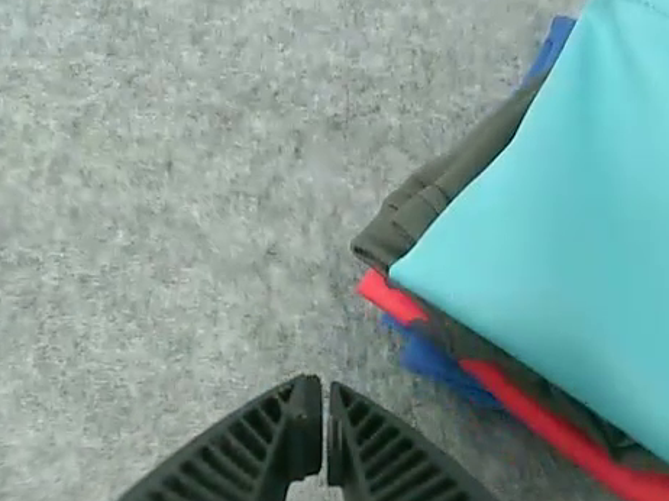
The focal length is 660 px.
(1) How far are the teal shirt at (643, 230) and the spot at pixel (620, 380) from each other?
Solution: Approximately 42 mm.
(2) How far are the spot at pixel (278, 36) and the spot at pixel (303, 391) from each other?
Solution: Approximately 208 mm.
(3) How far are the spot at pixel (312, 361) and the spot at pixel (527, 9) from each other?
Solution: Approximately 180 mm.
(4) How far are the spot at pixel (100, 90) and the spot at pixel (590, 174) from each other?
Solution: Approximately 204 mm.
